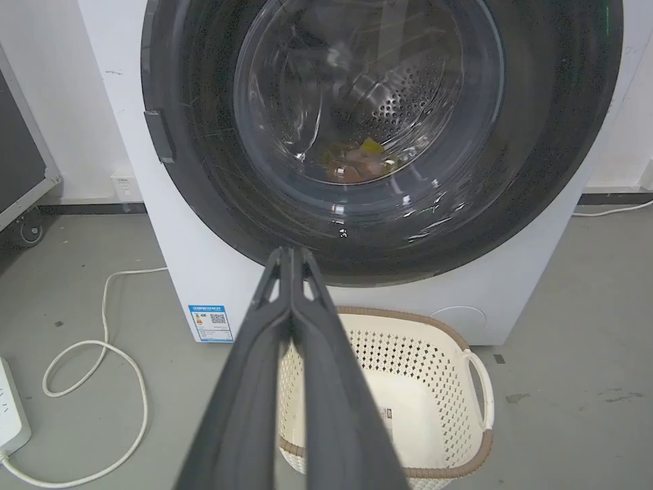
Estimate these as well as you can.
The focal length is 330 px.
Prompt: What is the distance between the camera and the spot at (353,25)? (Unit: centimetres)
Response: about 35.7 cm

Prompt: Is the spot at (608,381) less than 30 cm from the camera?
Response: no

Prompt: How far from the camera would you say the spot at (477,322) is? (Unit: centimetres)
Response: about 62.2 cm

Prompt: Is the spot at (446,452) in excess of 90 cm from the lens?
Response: no

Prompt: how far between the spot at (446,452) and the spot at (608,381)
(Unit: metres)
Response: about 0.373 m

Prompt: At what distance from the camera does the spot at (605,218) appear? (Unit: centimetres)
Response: about 104.5 cm

